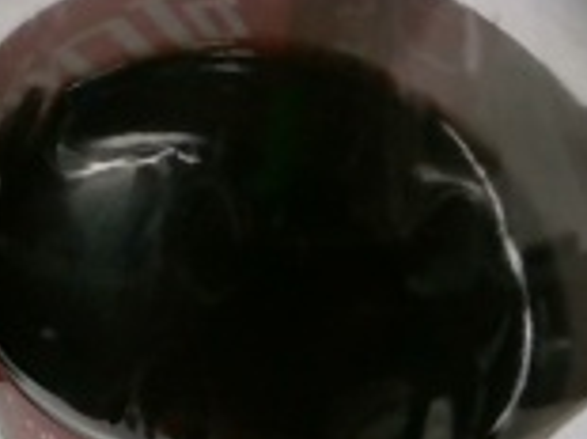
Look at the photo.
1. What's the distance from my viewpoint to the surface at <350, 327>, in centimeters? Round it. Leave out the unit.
7
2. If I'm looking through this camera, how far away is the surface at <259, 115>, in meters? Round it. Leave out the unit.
0.06
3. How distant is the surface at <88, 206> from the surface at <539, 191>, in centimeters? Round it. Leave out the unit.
4
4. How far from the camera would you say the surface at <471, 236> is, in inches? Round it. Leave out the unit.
3
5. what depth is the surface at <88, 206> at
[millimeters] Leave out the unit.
67
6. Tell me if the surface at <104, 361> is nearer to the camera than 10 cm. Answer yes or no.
yes
